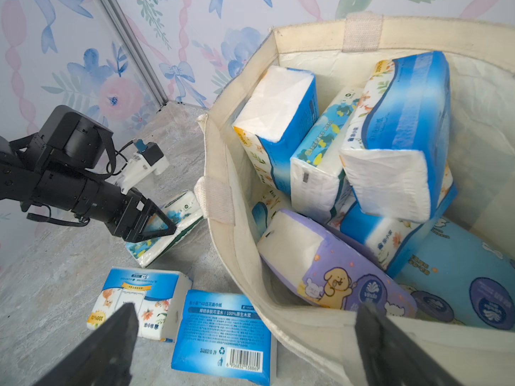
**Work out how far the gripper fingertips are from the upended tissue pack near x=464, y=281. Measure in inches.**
11.3 inches.

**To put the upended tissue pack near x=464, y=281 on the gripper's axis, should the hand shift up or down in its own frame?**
Down.

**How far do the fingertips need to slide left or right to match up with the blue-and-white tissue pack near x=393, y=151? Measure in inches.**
4.3 inches right.

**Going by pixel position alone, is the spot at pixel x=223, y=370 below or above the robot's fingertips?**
Below.

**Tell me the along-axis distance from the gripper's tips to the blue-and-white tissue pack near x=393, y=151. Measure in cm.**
11.6 centimeters.

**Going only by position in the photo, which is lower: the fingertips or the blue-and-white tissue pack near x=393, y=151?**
The fingertips.

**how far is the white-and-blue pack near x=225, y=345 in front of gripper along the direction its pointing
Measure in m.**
0.128 meters.

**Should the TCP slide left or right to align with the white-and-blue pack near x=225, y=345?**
Left.

